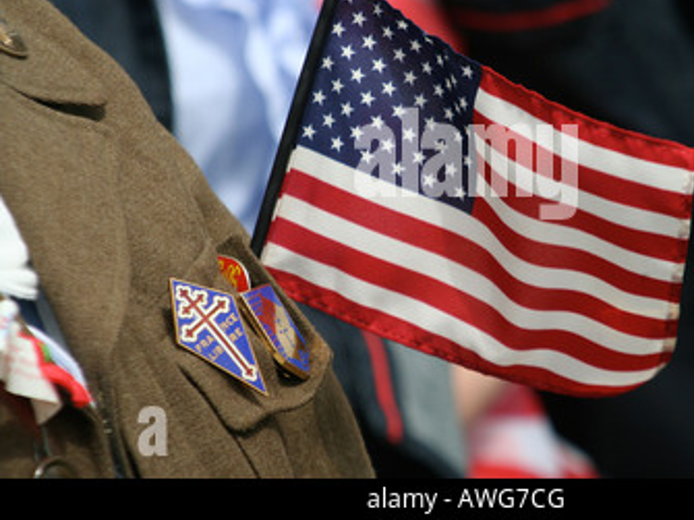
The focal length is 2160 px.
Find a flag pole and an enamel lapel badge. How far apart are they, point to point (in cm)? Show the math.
Flag pole: pixel (305, 81), depth ≈ 79.3 cm
Enamel lapel badge: pixel (214, 330), depth ≈ 72.4 cm
Difference in the image plane ≈ 9.0 cm
Depth difference = 79.3 − 72.4 = 6.9 cm
Total distance = √(difference in the image plane² + depth difference²) = √(9.0² + 6.9²) = 11.3 cm
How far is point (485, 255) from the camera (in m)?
0.81
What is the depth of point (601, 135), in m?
0.81
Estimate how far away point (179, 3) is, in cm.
94.4
